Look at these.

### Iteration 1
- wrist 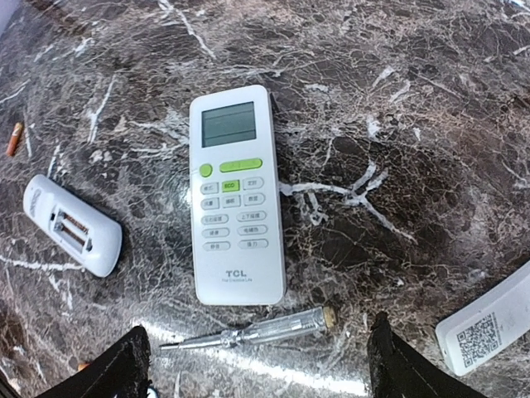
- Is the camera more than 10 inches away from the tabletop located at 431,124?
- Nope.
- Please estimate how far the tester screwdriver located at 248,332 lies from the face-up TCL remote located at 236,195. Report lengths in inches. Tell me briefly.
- Looks like 3.5 inches.
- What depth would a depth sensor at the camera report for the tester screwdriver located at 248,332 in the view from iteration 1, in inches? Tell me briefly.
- Somewhere near 6.7 inches.
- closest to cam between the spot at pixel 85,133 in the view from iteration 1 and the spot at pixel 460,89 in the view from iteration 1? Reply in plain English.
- The spot at pixel 460,89 in the view from iteration 1, I think.

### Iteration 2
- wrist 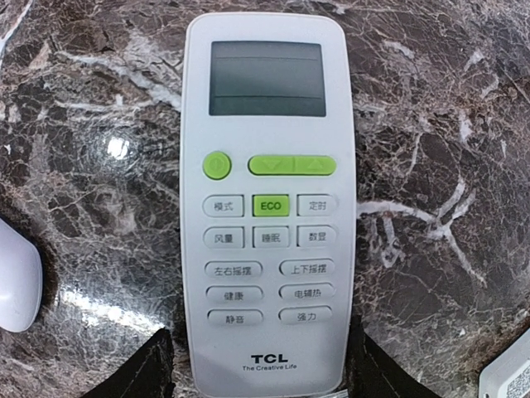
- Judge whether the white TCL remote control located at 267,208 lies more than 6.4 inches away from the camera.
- Nope.
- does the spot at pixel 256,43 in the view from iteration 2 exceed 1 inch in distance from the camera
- Yep.
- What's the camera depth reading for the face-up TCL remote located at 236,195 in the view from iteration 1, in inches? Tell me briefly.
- Estimated at 6.6 inches.
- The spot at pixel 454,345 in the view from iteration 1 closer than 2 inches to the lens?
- Nope.
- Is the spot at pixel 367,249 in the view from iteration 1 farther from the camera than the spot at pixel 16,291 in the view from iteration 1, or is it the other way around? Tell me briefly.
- The spot at pixel 16,291 in the view from iteration 1.
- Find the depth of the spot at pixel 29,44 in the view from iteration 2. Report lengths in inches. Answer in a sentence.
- The camera is 3.7 inches from the spot at pixel 29,44 in the view from iteration 2.
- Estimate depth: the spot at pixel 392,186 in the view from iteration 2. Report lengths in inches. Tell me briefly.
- About 4.0 inches from the camera.
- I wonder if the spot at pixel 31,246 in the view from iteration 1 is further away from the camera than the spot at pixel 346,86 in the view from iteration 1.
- Yep.
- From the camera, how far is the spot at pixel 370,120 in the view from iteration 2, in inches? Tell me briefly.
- Depth: 4.0 inches.
